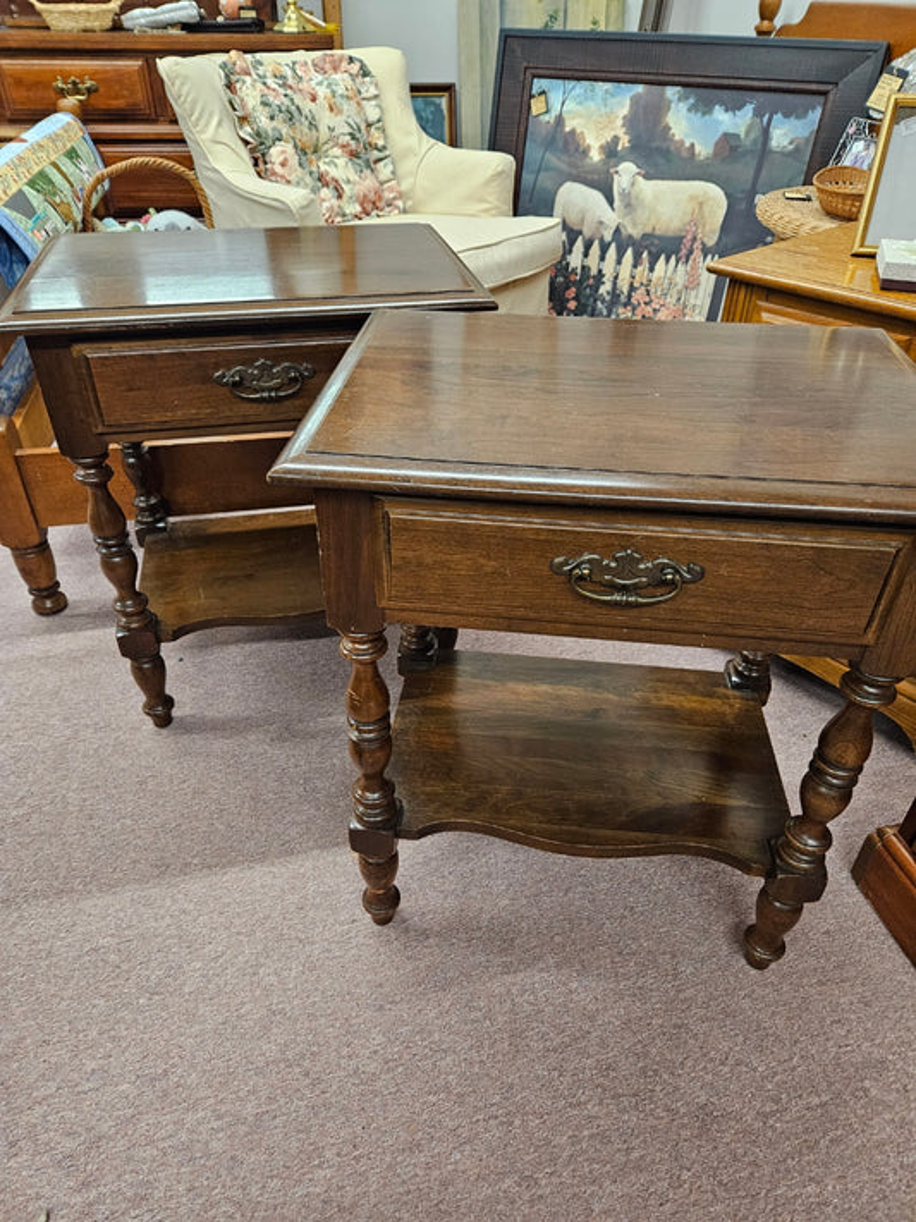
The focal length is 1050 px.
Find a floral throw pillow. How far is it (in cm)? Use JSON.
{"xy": [317, 129], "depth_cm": 243.2}
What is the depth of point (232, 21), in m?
2.88
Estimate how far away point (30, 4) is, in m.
2.95
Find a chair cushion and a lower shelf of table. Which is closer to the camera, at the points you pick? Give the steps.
Chair cushion: pixel (495, 243), depth: about 230.5 cm
Lower shelf of table: pixel (588, 760), depth: about 134.5 cm
Compare the depths: 134.5 < 230.5
Closer to the camera: lower shelf of table
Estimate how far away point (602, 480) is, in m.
1.01
